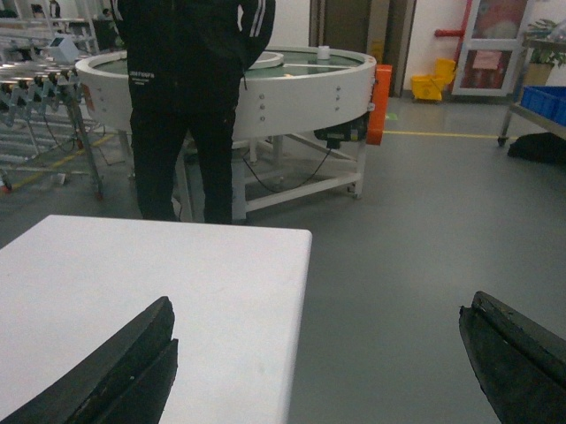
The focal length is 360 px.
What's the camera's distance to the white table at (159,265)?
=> About 21.3 in from the camera.
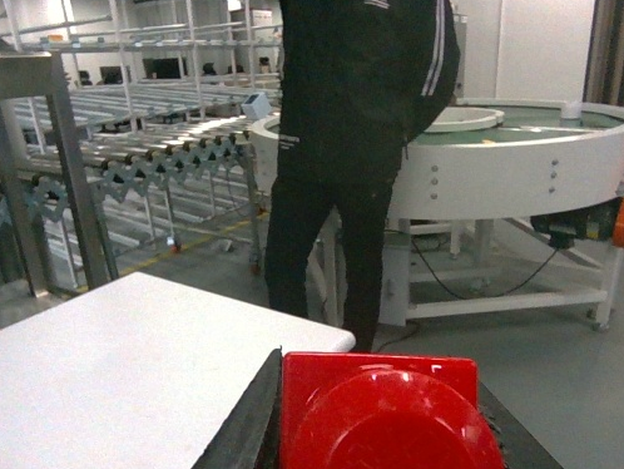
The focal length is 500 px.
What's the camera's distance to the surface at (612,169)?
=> About 67.3 in from the camera.
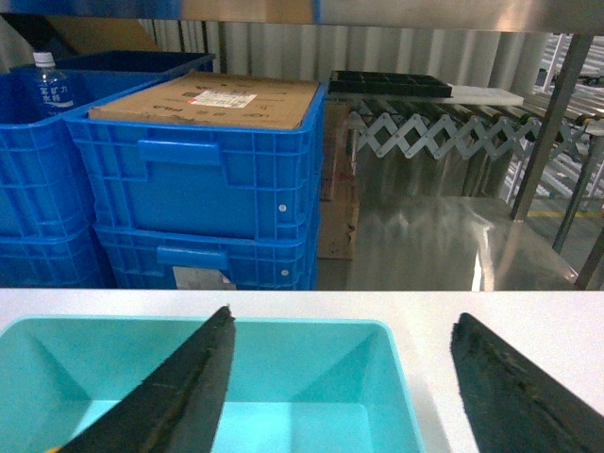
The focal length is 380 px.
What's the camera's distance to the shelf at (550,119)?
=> About 44.2 in from the camera.
